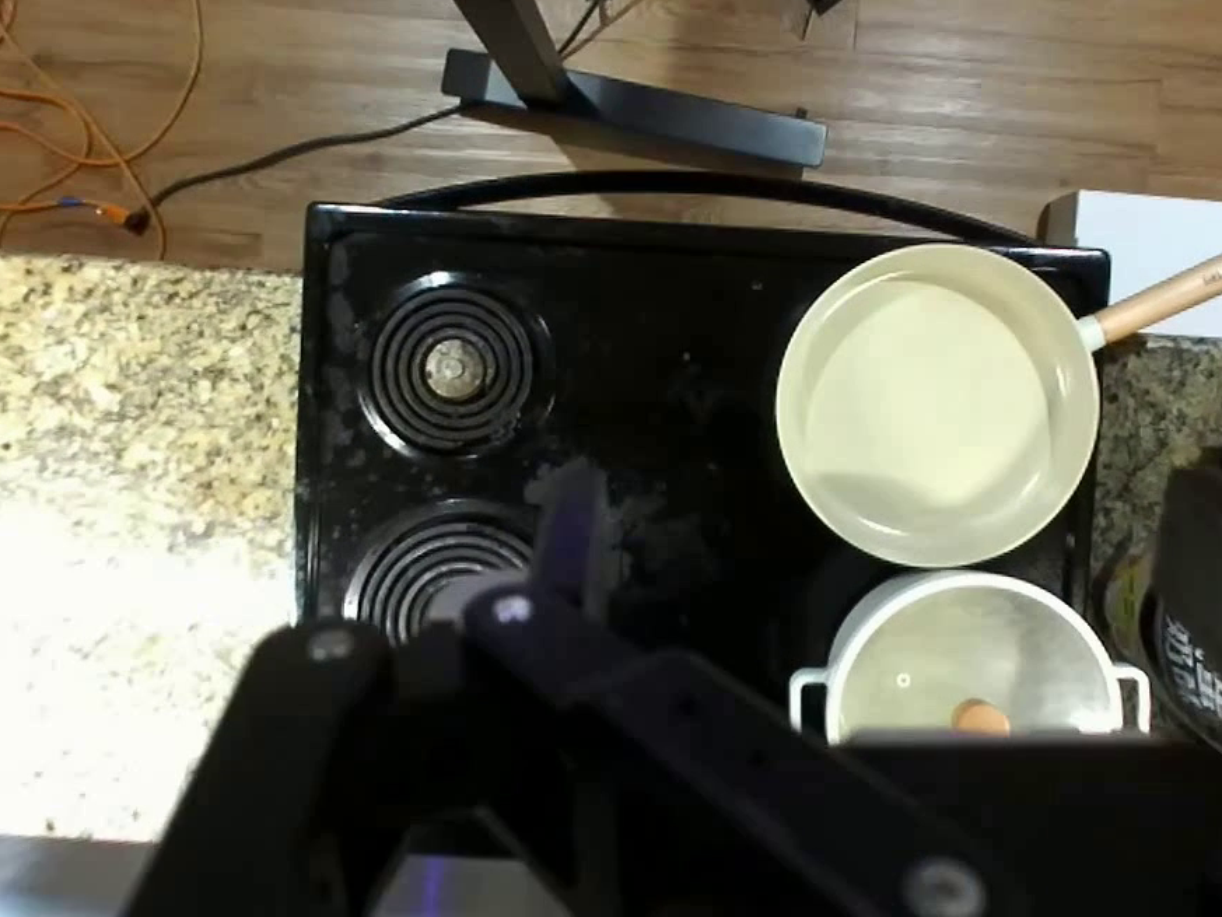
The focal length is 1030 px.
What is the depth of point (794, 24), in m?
1.81
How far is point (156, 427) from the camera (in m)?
0.99
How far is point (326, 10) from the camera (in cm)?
178.0
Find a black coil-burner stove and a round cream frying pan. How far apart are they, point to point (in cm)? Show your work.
Black coil-burner stove: pixel (662, 315), depth ~ 96.5 cm
Round cream frying pan: pixel (934, 399), depth ~ 96.2 cm
Difference across the image ~ 26.6 cm
Depth difference = 96.5 - 96.2 = 0.3 cm
Straight-line distance = sqrt(difference across the image**2 + depth difference**2) = sqrt(26.6**2 + 0.3**2) = 26.6 cm
